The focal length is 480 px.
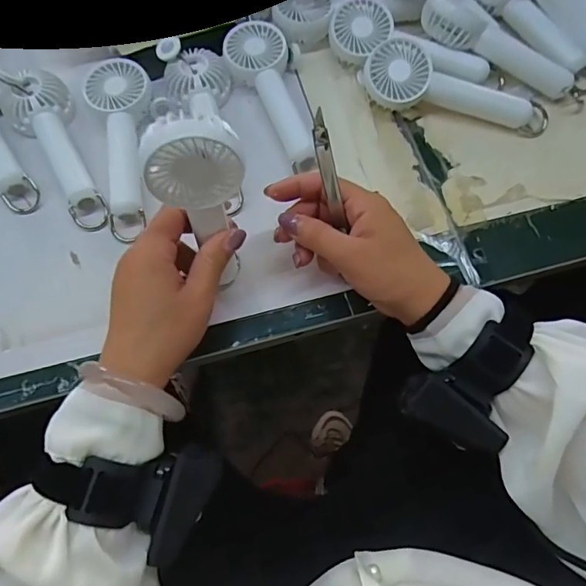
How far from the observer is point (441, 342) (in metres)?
0.321

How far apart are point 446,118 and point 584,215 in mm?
144

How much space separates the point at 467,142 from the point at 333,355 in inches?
29.80

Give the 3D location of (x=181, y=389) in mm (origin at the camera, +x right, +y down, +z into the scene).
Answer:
(-232, 201, 1002)

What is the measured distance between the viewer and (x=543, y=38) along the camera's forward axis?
0.453 metres

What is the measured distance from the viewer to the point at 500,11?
18.41 inches

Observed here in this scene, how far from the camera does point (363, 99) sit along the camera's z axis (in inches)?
17.32

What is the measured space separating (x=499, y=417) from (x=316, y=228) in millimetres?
180

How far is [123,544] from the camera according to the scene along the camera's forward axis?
278mm

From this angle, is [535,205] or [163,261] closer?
[163,261]

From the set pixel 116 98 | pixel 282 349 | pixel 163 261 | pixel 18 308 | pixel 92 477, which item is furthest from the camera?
pixel 282 349

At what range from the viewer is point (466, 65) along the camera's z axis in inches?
17.03

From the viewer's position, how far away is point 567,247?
1.293ft

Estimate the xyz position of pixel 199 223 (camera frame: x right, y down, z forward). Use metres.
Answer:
(-0.062, -0.046, 0.319)

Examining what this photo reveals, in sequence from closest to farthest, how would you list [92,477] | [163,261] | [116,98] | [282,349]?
1. [92,477]
2. [163,261]
3. [116,98]
4. [282,349]

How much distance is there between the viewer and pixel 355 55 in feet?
1.430

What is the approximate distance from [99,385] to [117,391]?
0.011 metres

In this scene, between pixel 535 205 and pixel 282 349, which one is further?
pixel 282 349

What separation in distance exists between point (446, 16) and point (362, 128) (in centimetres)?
11.7

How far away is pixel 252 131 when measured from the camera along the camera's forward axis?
433mm

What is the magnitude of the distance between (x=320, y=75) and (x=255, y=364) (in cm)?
74.2

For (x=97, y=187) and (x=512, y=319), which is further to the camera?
(x=97, y=187)

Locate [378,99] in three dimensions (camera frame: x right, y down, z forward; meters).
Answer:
(0.074, -0.169, 0.421)
